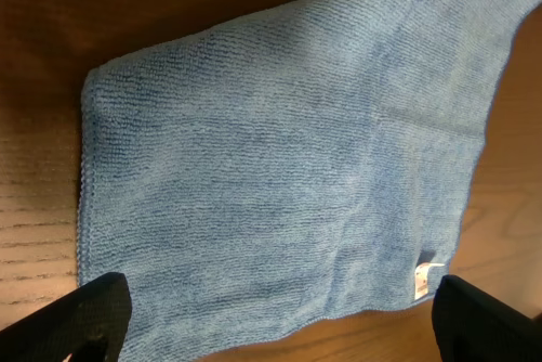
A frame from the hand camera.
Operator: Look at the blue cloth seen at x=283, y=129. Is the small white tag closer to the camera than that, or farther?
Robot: farther
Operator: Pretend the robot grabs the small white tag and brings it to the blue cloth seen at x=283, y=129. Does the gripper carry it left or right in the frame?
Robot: left
